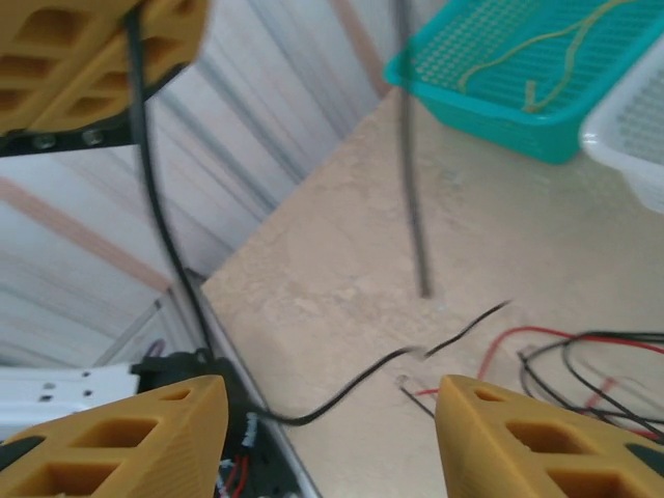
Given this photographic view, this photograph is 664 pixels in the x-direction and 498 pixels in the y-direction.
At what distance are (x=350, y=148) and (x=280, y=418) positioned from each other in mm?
407

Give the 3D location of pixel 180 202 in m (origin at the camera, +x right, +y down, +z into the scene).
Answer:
(-0.235, -0.069, 0.641)

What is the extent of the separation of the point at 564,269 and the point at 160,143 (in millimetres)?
536

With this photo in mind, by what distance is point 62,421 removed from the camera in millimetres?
70

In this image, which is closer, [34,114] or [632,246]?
[34,114]

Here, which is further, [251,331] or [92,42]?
[251,331]

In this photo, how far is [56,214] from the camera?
0.557 m

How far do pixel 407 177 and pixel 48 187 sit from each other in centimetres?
47.7

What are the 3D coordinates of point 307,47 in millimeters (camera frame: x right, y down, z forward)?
(-34, -312, 636)

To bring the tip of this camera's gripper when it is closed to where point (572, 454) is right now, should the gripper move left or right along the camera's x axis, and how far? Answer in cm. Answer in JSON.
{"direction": "right", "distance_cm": 3.6}

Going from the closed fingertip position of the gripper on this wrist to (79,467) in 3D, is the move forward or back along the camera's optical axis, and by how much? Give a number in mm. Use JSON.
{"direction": "back", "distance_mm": 34}

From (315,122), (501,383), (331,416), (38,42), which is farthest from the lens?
(315,122)

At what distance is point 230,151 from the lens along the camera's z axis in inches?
25.50

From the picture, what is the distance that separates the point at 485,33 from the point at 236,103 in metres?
0.370

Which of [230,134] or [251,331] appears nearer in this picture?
[251,331]

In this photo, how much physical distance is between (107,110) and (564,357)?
14.75 inches

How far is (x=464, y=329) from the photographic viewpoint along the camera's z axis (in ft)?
1.316

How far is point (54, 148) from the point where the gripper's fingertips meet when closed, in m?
0.104

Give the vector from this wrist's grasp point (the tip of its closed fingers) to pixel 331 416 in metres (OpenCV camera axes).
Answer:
(0.001, 0.143, 0.330)

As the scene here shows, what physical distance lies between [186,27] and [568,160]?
1.505ft

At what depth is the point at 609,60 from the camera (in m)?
0.474

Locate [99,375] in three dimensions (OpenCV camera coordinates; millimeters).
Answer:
(-201, 112, 354)

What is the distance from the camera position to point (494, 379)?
1.190ft

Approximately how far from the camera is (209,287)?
64.5 cm

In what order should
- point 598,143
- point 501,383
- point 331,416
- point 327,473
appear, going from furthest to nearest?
point 331,416
point 327,473
point 501,383
point 598,143

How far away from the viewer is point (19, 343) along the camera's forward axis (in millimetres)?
614

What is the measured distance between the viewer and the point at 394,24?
0.698 metres
